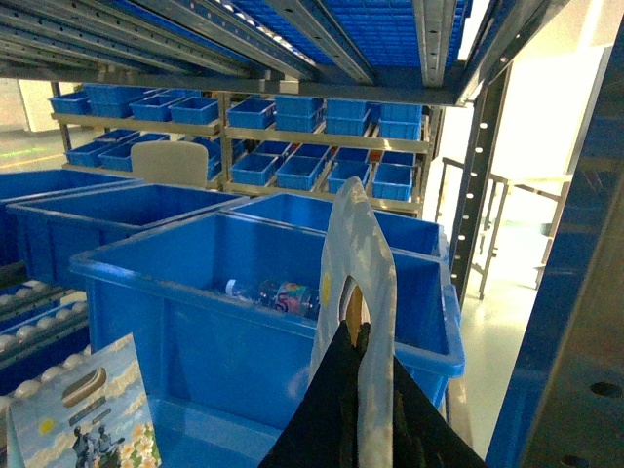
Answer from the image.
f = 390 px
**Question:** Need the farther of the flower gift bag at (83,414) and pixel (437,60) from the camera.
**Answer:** pixel (437,60)

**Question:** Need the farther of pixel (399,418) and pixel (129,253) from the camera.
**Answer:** pixel (129,253)

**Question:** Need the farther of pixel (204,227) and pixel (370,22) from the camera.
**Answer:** pixel (204,227)

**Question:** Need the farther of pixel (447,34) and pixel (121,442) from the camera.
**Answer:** pixel (447,34)

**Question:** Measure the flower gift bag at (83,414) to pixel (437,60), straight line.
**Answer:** 689 mm

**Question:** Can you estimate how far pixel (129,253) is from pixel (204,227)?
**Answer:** 204 mm

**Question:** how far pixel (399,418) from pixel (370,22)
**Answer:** 631 mm

